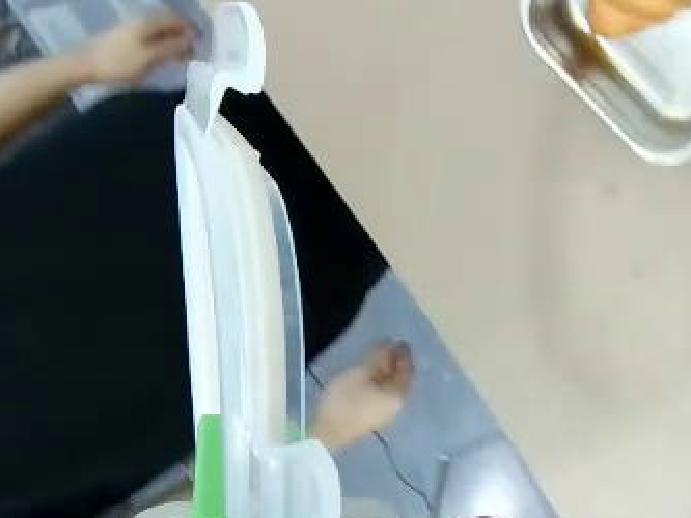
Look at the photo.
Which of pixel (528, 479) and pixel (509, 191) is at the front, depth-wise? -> Pixel (509, 191)
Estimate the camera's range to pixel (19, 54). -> 202.4 centimeters
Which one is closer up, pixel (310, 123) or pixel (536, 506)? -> Pixel (310, 123)
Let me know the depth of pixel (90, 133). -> 62.1 centimeters
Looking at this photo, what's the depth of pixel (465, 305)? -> 57.0 centimeters
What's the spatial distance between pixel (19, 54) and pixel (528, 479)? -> 183.7 centimeters
